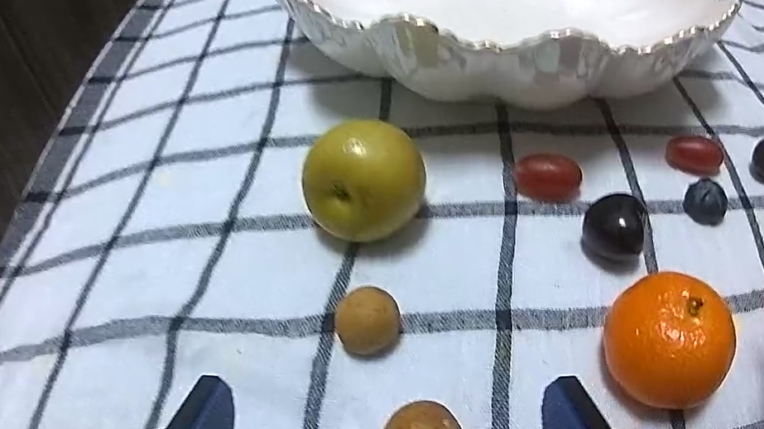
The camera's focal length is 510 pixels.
Which of the green apple or the small brown fruit at <367, 323> leaves more empty space between itself and the bottom of the image? the green apple
Cropping away the lower part of the picture bit by bit, which of the small brown fruit at <367, 323> or the green apple is the last to remain? the green apple
